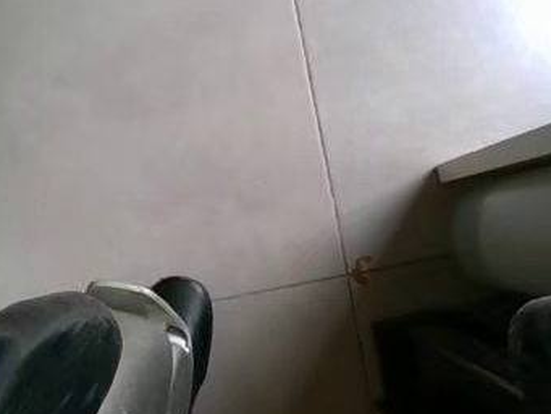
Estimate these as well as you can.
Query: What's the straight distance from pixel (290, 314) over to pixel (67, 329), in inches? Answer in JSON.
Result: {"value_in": 22.8}
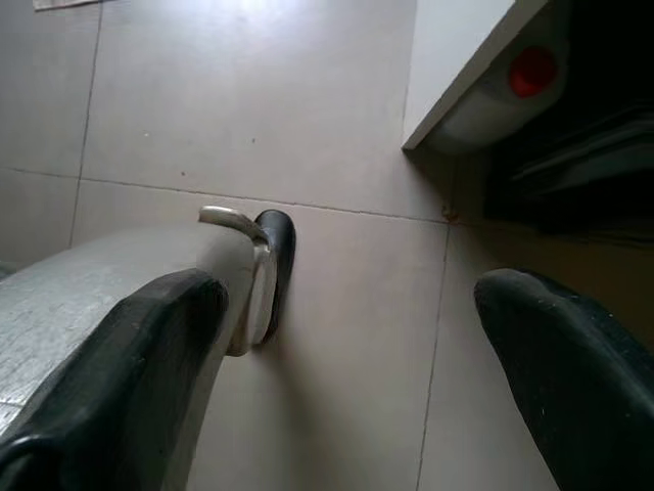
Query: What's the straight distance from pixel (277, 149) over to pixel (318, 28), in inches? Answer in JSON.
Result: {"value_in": 8.1}
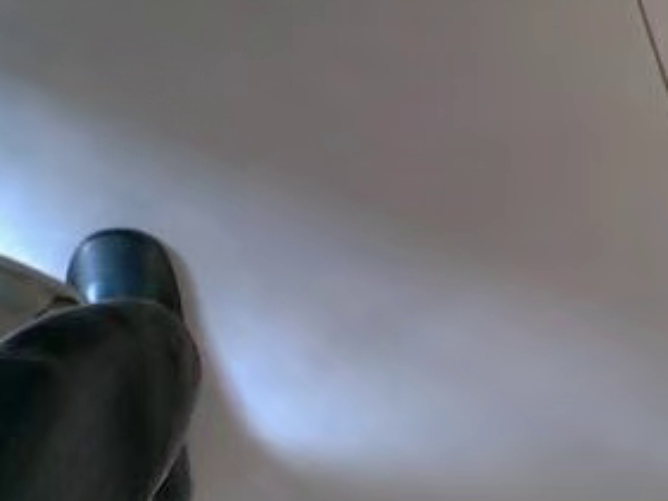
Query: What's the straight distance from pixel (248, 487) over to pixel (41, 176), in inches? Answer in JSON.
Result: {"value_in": 9.6}
